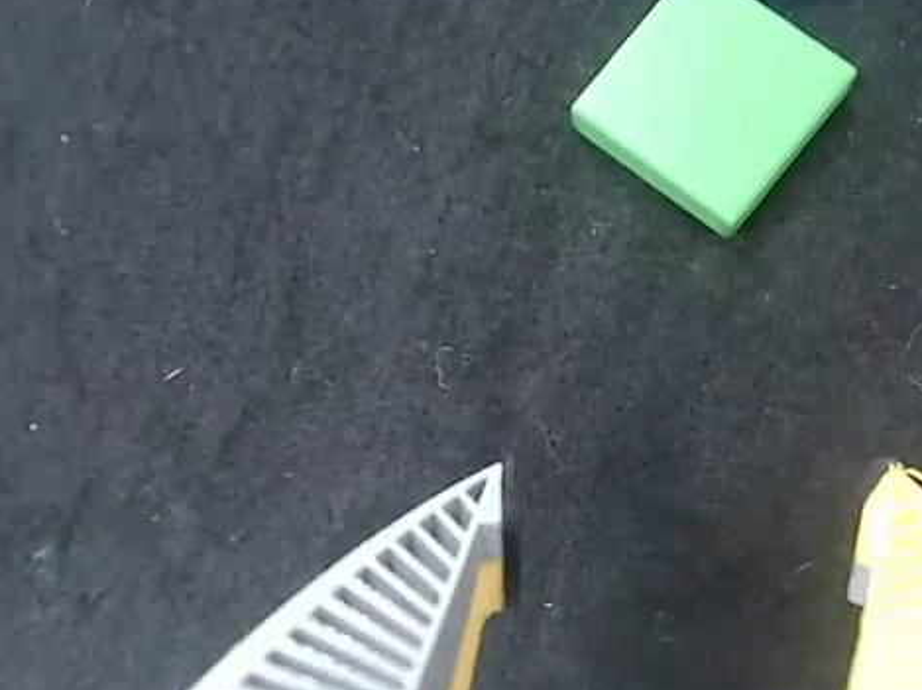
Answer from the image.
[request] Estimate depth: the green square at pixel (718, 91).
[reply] The green square at pixel (718, 91) sits about 0.154 m away.
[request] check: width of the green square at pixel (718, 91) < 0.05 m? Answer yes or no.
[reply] Yes
